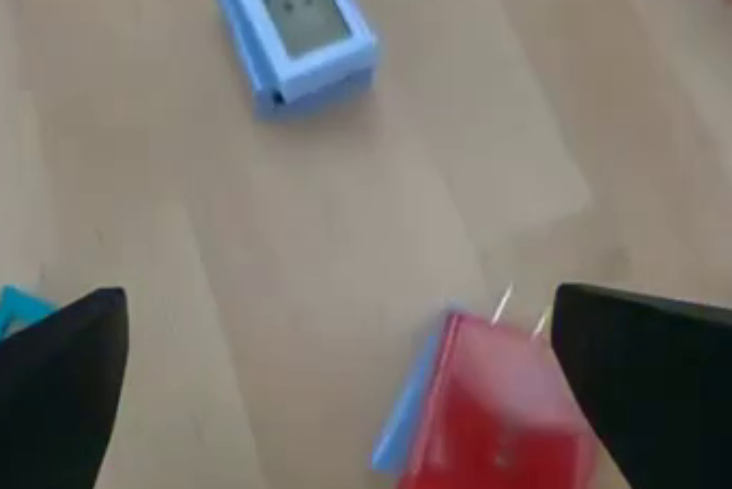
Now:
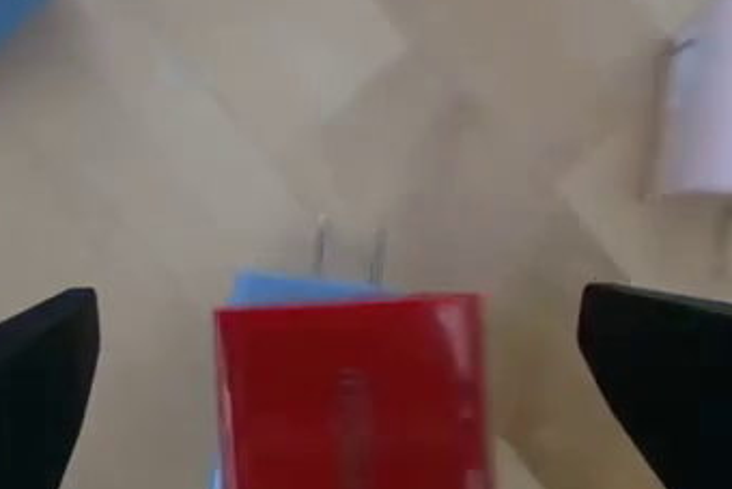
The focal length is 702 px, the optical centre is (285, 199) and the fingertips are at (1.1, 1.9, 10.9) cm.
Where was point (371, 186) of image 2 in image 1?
[541, 281]
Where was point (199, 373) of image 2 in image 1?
[382, 368]
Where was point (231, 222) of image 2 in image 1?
[436, 274]
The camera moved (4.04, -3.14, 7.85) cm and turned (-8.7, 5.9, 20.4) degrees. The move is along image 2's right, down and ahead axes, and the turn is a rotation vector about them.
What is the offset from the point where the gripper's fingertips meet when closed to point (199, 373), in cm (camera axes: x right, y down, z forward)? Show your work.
Match in image 1: (382, 368)
Lens distortion: small
Corrected for the turn = (382, 368) rotated by (8.7, -5.9, -20.4) degrees = (342, 229)
Parallax in y = 229 − 373 = -144 px
Pixels from centre = 229 − 199 = 30 px
Depth = (focal length × move down − pixels from centre × move ahead) / parallax = (702 × (-3.14) − 30 × 7.85) / (-144) = (-2204.28 − 235.5) / (-144) = -2439.78 / (-144) = 16.9 cm
Right of the camera = (x − centre x) × depth / focal length = (199 − 285) × 16.9 / 702 = -2.1 cm
Down from the camera = (y − centre y) × depth / focal length = (373 − 199) × 16.9 / 702 = 4.2 cm
Offset = (right, down, depth) − fingertips = (-2.1, 4.2, 16.9) − (1.1, 1.9, 10.9) = (-3.2, 2.3, 6.0) cm
Between the fingers? no
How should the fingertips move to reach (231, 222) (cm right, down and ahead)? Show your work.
Match in image 1: (436, 274)
Lens distortion: small
Corrected for the turn = (436, 274) rotated by (8.7, -5.9, -20.4) degrees = (361, 125)
Parallax in x = 361 − 231 = 130 px
Pixels from centre = 361 − 285 = 76 px
Depth = (focal length × move right − pixels from centre × move ahead) / parallax = (702 × 4.04 − 76 × 7.85) / 130 = (2836.08 − 596.6) / 130 = 2239.48 / 130 = 17.2 cm
Right of the camera = (x − centre x) × depth / focal length = (231 − 285) × 17.2 / 702 = -1.3 cm
Down from the camera = (y − centre y) × depth / focal length = (222 − 199) × 17.2 / 702 = 0.6 cm
Offset = (right, down, depth) − fingertips = (-1.3, 0.6, 17.2) − (1.1, 1.9, 10.9) = (-2.4, -1.3, 6.3) cm
Between the fingers? no
